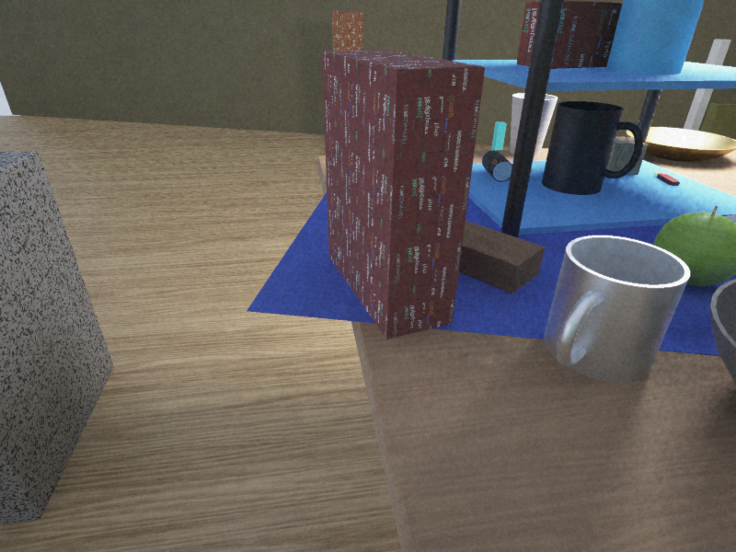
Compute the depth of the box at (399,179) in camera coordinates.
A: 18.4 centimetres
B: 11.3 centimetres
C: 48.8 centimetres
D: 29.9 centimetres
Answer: D
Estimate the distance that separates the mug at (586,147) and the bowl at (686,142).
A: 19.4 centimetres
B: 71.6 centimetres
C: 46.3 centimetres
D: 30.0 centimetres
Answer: C
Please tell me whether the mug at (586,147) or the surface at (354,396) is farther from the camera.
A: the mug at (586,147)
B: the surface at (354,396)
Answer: B
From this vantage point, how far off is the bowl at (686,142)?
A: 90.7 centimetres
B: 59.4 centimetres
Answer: A
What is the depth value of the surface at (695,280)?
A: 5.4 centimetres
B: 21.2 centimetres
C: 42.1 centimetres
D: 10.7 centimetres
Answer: C
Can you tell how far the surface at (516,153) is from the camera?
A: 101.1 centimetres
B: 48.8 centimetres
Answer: B
